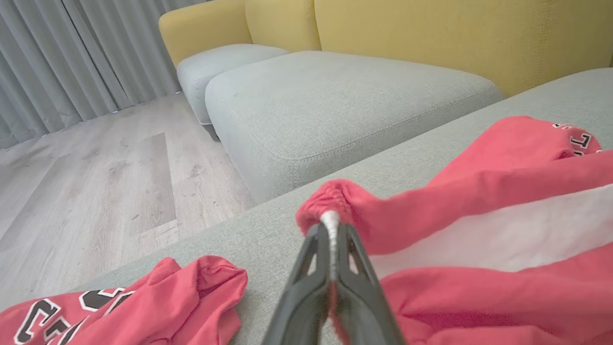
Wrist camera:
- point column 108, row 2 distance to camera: 9.6 feet
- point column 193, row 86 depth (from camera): 5.5 feet
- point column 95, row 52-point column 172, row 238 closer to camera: Point column 172, row 238
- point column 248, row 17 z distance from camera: 8.1 feet
